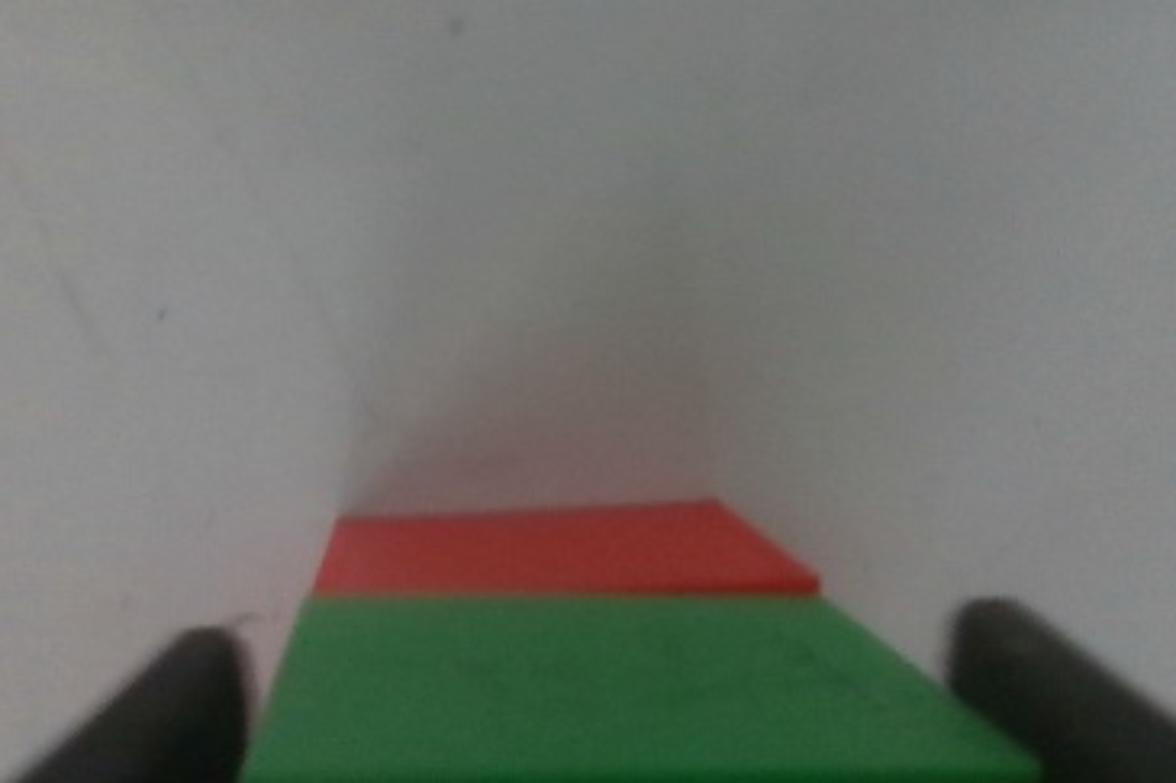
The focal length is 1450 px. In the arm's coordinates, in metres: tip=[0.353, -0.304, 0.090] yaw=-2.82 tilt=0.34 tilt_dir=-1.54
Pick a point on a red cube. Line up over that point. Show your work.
Red cube: pixel (555, 552)
Spot straight below the gripper: (615, 705)
Gap right in the image: about 0.000 m
Gap up in the image: about 0.003 m
Image right, in the arm's axes = (cos(yaw), sin(yaw)) = (cos(-2.82), sin(-2.82)) = (-0.949, -0.316)
Image up, in the arm's axes = (-sin(yaw), cos(yaw)) = (0.316, -0.949)
Move = gap right * image right + gap up * image up = 0.000 * (-0.949, -0.316) + 0.003 * (0.316, -0.949) = (0.001, -0.003) m
Target = tip + move = (0.353, -0.304) + (0.001, -0.003) = (0.354, -0.307) m
Length of the move = sqrt(0.001^2 + (-0.003)^2) = 0.003 m
Lined up already (within 0.02 m)? 0.003 < 0.02, so yes
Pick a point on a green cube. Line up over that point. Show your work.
Green cube: pixel (620, 755)
Spot straight below the gripper: (615, 705)
Gap right in the image: about -0.003 m
Gap up in the image: about 0.003 m
Image right, in the arm's axes = (cos(yaw), sin(yaw)) = (cos(-2.82), sin(-2.82)) = (-0.949, -0.316)
Image up, in the arm's axes = (-sin(yaw), cos(yaw)) = (0.316, -0.949)
Move = gap right * image right + gap up * image up = -0.003 * (-0.949, -0.316) + 0.003 * (0.316, -0.949) = (0.004, -0.002) m
Target = tip + move = (0.353, -0.304) + (0.004, -0.002) = (0.357, -0.306) m
Length of the move = sqrt(0.004^2 + (-0.002)^2) = 0.004 m
Lined up already (within 0.02 m)? 0.004 < 0.02, so yes
